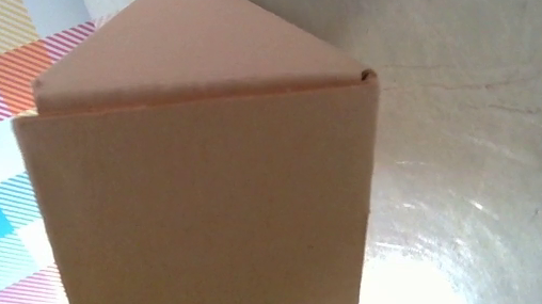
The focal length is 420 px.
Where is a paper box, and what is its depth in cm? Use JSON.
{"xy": [200, 140], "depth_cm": 4.9}
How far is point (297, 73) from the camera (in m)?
0.048
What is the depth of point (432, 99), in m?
0.109
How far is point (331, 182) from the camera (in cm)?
5.2
